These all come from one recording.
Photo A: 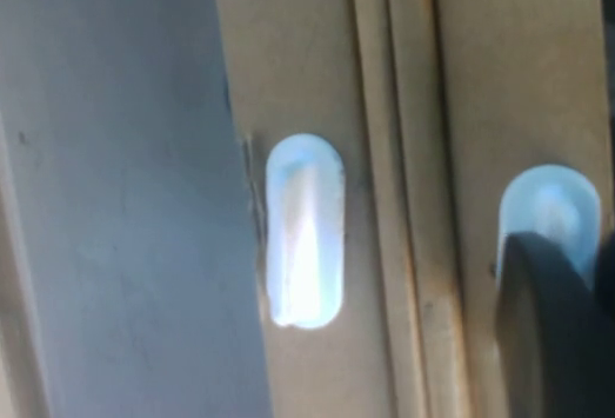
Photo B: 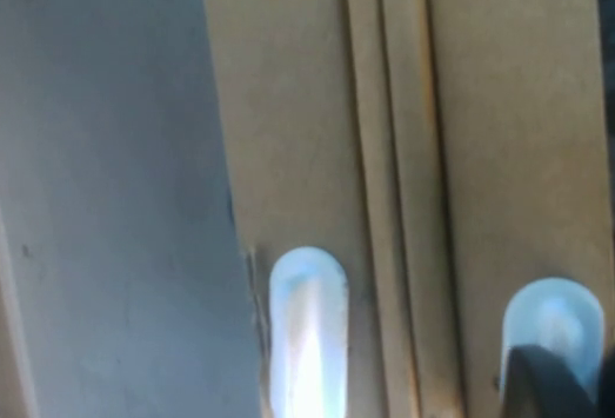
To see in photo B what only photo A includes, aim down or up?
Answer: down
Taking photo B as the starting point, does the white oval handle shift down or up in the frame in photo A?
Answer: up
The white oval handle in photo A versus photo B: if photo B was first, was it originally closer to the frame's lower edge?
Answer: yes
